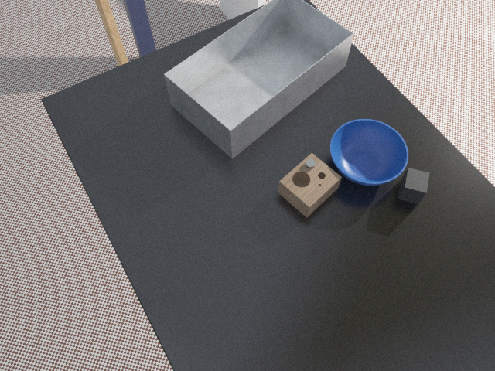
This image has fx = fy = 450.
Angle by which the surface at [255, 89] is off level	0°
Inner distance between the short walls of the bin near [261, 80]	349mm
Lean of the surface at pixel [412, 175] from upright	90°
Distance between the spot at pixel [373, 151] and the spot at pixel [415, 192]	129mm
